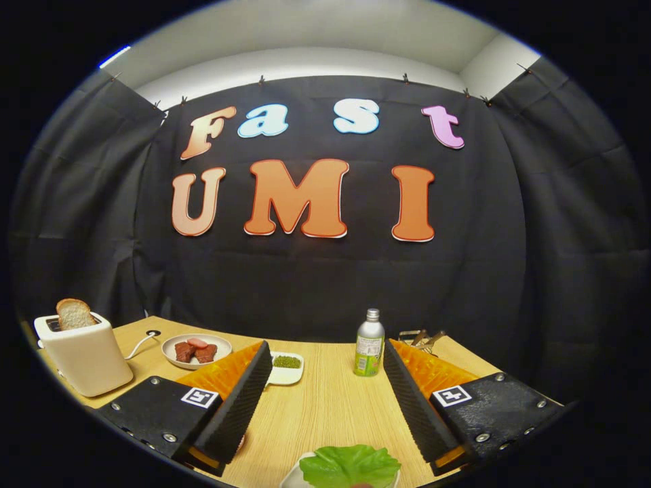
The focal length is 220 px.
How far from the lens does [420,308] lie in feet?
2.342

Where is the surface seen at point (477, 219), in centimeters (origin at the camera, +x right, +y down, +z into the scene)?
(57.2, -11.5, 69.5)

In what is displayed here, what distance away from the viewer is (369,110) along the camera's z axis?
2.525ft

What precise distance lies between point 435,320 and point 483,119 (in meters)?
1.058

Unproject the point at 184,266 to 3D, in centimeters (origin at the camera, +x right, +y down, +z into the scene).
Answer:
(-64.4, 10.7, 86.3)

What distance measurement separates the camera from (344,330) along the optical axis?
2.428 ft

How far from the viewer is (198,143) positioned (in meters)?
0.887

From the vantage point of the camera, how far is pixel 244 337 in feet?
2.094

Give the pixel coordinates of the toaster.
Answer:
[84, 356]

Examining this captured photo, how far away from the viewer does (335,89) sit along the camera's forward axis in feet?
2.629

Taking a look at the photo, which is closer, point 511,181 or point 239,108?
point 511,181

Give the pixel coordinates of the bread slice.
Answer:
(74, 314)

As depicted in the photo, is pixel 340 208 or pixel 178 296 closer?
pixel 340 208

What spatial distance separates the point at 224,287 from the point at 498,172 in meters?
1.258

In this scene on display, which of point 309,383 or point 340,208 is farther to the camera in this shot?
point 340,208

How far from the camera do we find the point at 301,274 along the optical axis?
2.519ft

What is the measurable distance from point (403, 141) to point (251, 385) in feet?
2.990

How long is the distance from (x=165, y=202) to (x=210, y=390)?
1.183 metres

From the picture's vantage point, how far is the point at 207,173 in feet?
2.783
